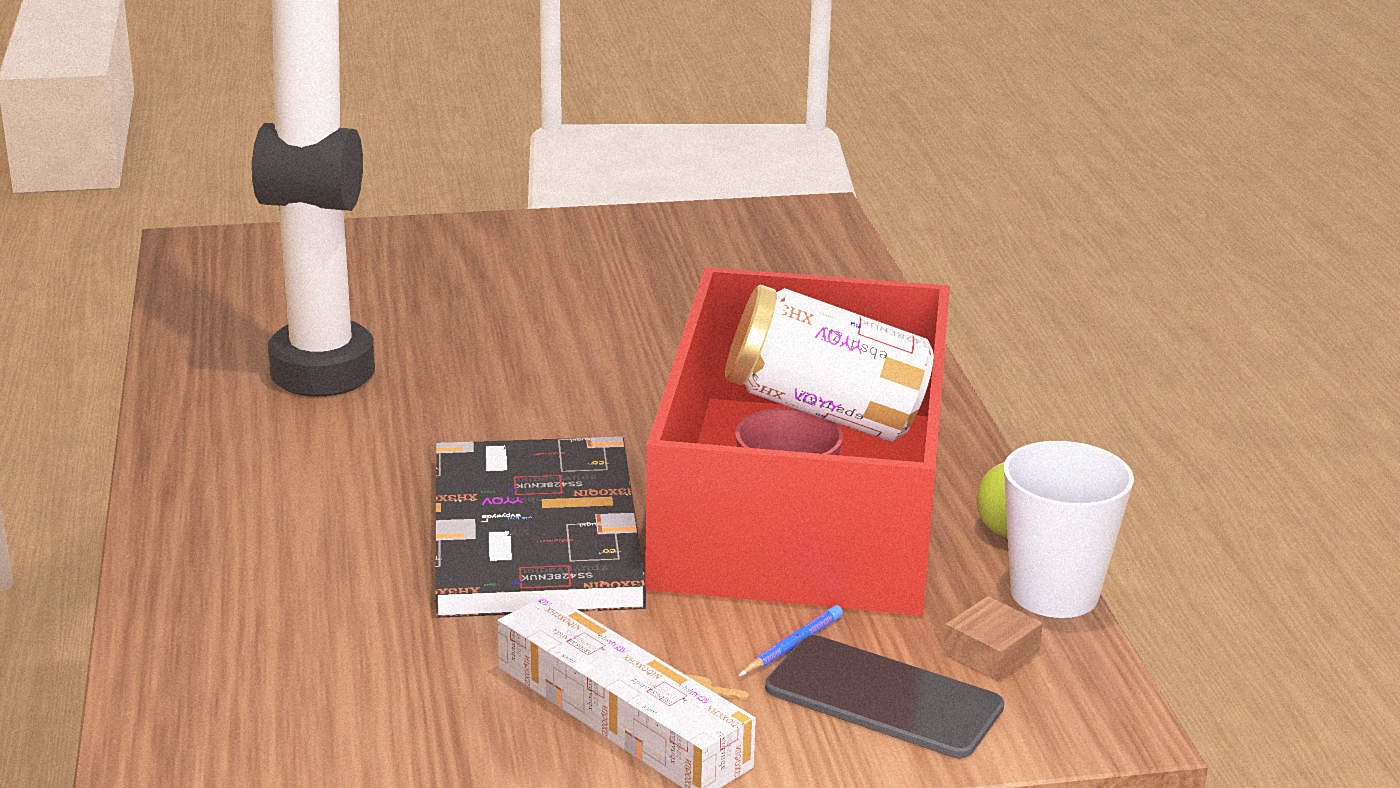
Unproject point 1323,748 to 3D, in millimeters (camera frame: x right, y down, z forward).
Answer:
(749, 426, 2575)

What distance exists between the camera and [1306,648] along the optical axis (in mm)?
2761

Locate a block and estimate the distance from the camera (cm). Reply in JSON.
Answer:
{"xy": [992, 638], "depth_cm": 145.6}

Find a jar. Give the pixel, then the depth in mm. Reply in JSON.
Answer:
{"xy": [830, 362], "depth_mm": 1559}

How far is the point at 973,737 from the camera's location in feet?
4.549

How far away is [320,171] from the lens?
170.7cm

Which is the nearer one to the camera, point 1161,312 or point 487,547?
point 487,547

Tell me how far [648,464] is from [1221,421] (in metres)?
1.985

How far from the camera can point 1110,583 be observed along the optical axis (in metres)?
2.887

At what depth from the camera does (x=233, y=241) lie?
6.794ft

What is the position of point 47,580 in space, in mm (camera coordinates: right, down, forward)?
(-865, 247, 2844)

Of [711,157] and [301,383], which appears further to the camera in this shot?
[711,157]

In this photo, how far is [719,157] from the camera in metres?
2.984

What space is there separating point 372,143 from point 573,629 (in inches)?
116.01

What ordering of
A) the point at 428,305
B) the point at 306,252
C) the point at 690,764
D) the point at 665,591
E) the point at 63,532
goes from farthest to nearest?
the point at 63,532
the point at 428,305
the point at 306,252
the point at 665,591
the point at 690,764

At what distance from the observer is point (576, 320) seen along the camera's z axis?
76.10 inches

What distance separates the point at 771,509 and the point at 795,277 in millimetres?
297

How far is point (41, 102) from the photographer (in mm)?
3913

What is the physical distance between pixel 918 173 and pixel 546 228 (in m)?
2.146
